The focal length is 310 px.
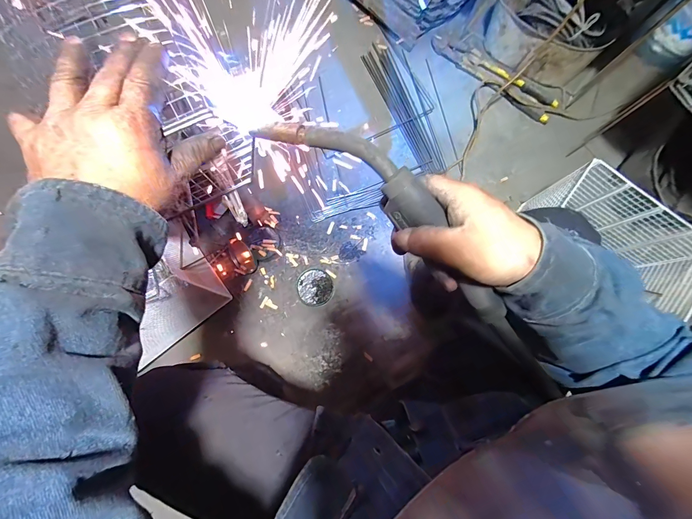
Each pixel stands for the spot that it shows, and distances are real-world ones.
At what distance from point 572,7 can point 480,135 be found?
1.000ft

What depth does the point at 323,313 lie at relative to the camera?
805mm

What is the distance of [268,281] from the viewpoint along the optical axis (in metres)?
0.81

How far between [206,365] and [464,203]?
1.264ft

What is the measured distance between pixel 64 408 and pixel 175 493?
0.27m

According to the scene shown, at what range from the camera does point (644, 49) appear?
0.89 metres

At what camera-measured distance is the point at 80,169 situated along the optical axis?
0.624 ft

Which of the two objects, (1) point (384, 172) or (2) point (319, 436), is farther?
(2) point (319, 436)

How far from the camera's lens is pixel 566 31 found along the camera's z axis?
0.73m

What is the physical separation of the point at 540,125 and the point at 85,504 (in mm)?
1146

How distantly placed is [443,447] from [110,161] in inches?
12.97

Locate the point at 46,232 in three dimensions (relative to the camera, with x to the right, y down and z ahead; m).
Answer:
(-0.174, -0.016, 0.178)

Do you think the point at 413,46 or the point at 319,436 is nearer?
the point at 319,436

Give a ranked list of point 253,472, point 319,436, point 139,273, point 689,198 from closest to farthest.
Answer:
1. point 139,273
2. point 253,472
3. point 319,436
4. point 689,198

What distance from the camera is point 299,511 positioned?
230 mm

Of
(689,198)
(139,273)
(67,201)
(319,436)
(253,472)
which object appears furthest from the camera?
(689,198)

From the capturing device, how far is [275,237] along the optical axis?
820 mm

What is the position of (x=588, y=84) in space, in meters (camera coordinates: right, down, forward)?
(0.714, -0.516, 0.900)

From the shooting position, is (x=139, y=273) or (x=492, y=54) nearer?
(x=139, y=273)

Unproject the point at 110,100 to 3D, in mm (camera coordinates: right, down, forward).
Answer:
(-157, -106, 204)

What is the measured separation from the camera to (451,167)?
882 mm

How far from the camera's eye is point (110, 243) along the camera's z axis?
18.9cm

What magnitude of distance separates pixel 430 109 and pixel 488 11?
0.33 meters
